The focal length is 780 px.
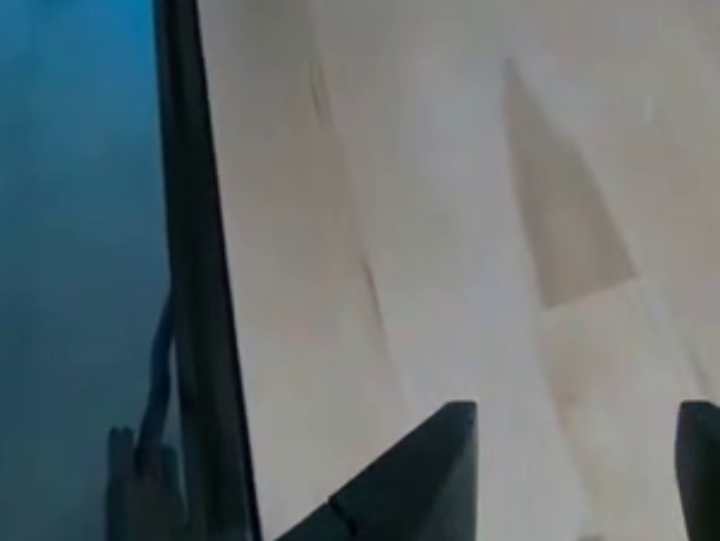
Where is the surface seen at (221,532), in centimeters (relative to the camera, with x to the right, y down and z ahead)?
(-4.0, 7.7, 23.7)

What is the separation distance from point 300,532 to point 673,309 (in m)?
0.177

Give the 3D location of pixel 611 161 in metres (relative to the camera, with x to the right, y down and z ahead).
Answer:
(0.085, -0.037, 0.254)

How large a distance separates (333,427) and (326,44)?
0.171 m

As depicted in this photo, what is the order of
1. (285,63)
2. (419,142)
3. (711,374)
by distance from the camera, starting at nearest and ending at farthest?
(711,374) < (419,142) < (285,63)

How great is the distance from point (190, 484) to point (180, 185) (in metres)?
0.125

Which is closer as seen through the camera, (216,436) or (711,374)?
(711,374)

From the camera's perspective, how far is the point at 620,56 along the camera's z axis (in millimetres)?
275

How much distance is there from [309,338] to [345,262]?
3.0cm

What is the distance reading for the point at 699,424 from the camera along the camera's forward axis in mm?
89

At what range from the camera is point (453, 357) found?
23.9 cm

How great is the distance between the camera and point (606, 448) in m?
0.206

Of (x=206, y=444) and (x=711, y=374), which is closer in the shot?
(x=711, y=374)

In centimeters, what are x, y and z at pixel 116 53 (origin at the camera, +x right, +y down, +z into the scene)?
(-10.8, -9.9, 38.6)

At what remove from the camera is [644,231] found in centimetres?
23.5

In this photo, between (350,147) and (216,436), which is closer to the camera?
(216,436)

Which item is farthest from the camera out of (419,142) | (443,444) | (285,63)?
(285,63)

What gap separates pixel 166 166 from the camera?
1.090 ft

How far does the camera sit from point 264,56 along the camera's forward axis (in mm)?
347

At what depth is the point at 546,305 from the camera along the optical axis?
0.235 meters

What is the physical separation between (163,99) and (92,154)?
3.7cm

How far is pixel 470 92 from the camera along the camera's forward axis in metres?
0.293

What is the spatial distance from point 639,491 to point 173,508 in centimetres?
12.5
